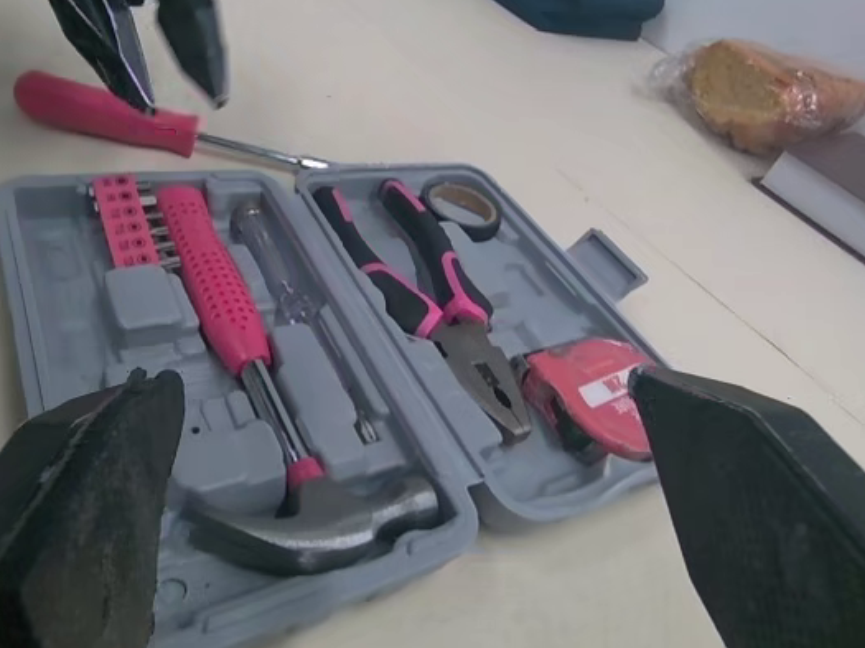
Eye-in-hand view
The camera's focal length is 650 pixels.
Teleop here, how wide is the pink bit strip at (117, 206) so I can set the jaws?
About 1.7 centimeters.
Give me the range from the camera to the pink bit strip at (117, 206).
About 26.0 centimeters.
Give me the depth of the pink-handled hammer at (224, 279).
About 24.4 centimeters.
